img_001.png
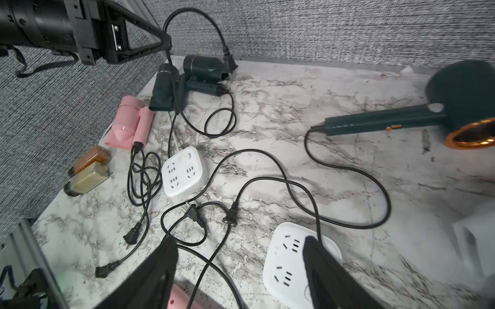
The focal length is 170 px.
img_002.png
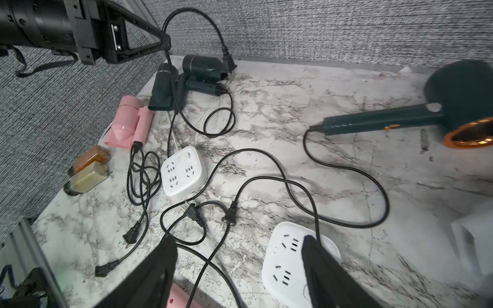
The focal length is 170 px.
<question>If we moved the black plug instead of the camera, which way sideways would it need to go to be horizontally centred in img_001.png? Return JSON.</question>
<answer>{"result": "right"}</answer>
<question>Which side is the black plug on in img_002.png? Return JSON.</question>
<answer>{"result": "left"}</answer>
